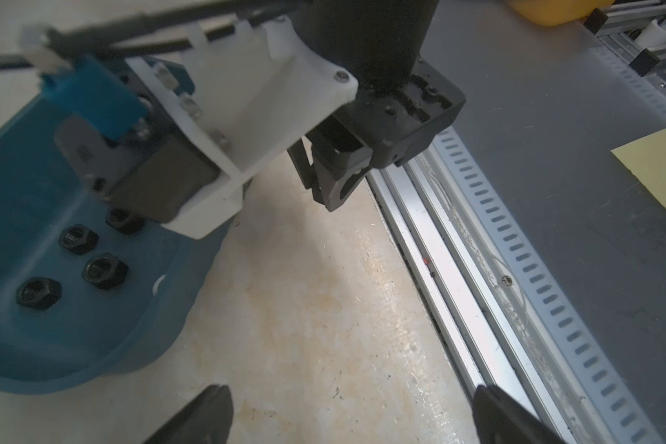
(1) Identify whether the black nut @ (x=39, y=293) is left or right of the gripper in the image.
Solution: left
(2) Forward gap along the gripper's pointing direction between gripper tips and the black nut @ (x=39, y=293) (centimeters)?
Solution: 9.9 centimeters along the approach axis.
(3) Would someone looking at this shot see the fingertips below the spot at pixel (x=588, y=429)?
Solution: No.
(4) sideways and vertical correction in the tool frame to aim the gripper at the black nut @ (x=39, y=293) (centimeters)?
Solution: Shift 23.0 centimeters left and 3.2 centimeters down.
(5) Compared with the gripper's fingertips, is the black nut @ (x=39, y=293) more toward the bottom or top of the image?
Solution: The black nut @ (x=39, y=293) is closer to the top edge than the gripper's fingertips.
